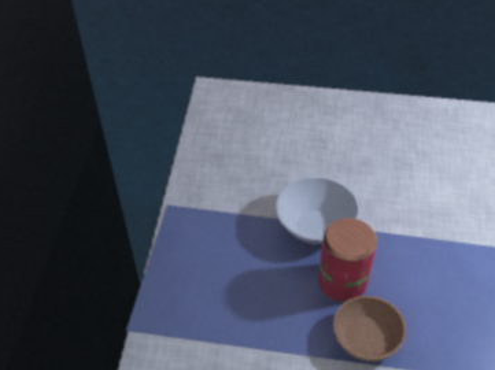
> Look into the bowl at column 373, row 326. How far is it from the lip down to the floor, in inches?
1.0
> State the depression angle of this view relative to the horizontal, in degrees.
47
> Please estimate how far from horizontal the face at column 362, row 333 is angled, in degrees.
0
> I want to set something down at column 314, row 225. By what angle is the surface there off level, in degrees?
0
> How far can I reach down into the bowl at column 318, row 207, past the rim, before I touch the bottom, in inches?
1.8
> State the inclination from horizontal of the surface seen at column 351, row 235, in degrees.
0
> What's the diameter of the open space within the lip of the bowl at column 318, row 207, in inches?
4.8
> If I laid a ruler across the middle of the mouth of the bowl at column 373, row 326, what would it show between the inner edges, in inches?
3.7
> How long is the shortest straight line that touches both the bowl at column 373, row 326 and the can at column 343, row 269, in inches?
0.5
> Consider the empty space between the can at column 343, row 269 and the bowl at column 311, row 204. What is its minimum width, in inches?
0.3
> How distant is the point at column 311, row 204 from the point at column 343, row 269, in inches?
7.6
